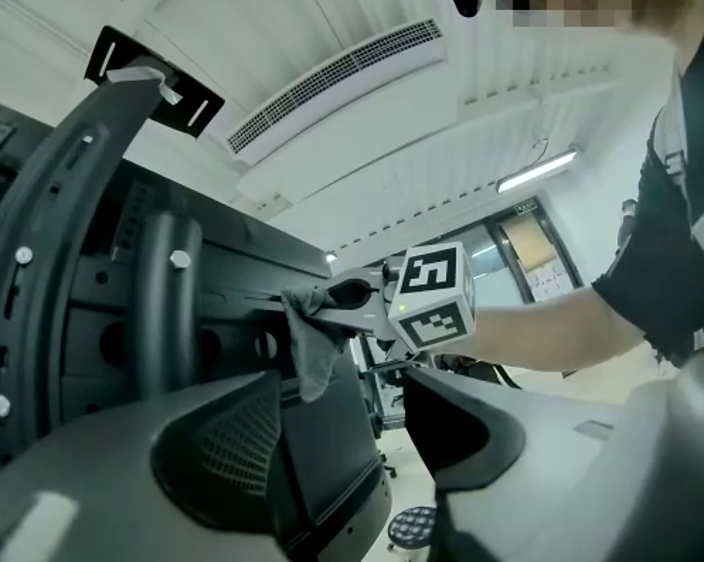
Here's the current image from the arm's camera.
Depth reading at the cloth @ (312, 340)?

0.25 m

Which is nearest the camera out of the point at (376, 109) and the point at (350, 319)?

the point at (350, 319)

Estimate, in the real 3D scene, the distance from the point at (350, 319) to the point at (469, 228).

3.86 m

